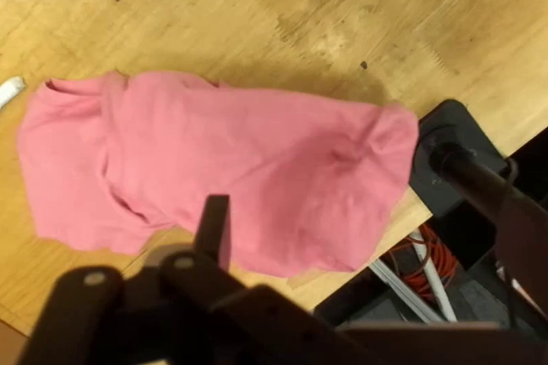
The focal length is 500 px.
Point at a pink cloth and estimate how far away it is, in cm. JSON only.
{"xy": [144, 141], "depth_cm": 36.7}
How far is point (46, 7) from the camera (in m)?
0.37
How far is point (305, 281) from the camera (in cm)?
46.0
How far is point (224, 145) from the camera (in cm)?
36.9
